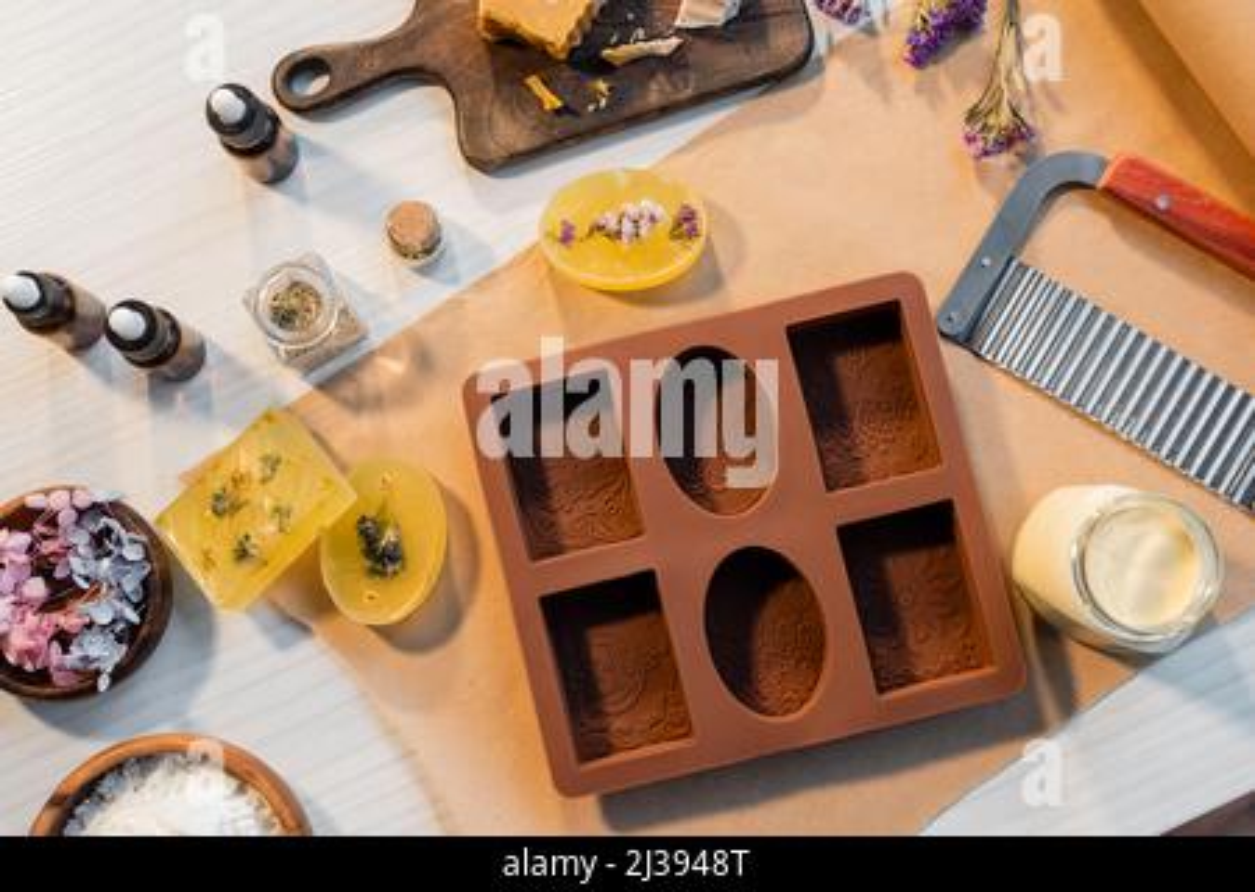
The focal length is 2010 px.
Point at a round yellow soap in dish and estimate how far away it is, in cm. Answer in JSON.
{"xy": [626, 229], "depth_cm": 94.4}
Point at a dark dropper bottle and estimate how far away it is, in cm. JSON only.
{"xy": [252, 132], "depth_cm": 92.4}
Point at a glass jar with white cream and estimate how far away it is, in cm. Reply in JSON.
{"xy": [1116, 567], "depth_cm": 88.4}
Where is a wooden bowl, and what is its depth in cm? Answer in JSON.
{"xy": [171, 748], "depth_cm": 89.6}
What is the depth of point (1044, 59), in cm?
96.2
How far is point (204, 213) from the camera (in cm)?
96.1
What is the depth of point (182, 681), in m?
0.931
